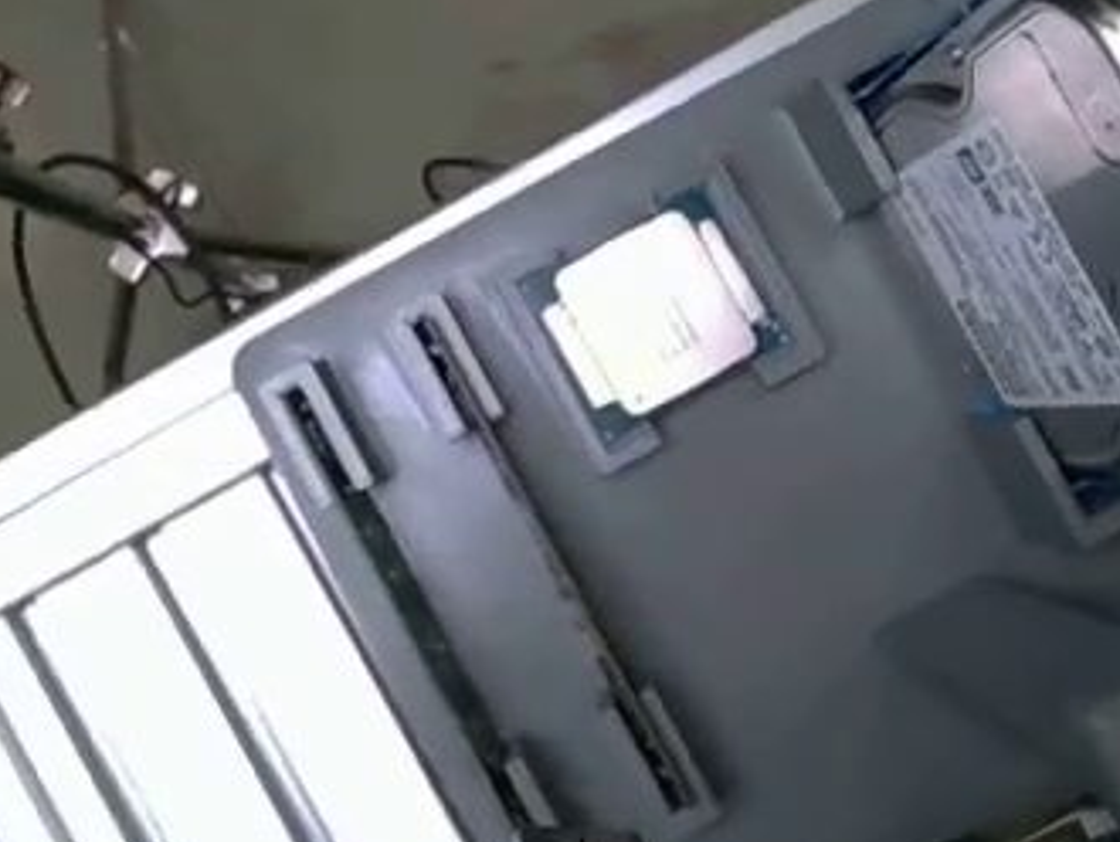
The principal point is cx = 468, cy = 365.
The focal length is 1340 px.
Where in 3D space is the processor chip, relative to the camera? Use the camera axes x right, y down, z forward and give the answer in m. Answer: (0.048, -0.012, 0.335)
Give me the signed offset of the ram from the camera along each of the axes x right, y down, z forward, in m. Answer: (-0.010, 0.067, 0.332)
